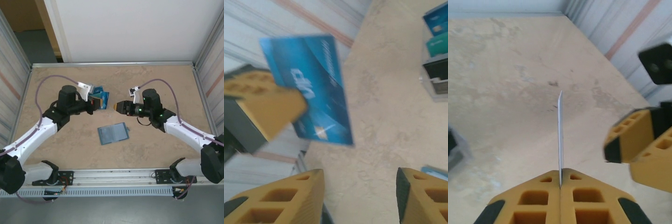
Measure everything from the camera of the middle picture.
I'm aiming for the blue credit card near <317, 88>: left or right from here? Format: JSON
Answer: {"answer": "left"}
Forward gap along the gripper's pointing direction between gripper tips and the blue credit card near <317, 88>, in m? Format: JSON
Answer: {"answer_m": 0.048}
